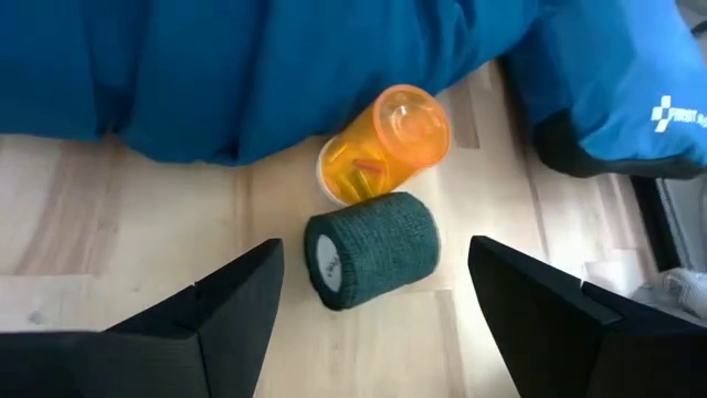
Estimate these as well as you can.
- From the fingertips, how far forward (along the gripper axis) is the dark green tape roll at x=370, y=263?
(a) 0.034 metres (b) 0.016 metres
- a
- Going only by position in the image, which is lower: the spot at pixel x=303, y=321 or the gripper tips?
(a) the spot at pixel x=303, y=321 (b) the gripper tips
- a
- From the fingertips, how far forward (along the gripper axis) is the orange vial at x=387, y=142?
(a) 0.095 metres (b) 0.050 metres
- b
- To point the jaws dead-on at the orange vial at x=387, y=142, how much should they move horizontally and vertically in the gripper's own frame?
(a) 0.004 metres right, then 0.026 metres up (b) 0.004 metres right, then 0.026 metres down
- a
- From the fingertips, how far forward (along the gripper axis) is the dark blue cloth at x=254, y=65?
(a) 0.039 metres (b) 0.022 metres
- a
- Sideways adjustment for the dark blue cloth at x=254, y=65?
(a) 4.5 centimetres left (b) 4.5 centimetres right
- a
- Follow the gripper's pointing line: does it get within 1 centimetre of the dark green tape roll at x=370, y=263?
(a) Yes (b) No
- b
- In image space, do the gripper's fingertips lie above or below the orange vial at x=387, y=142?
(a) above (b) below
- b
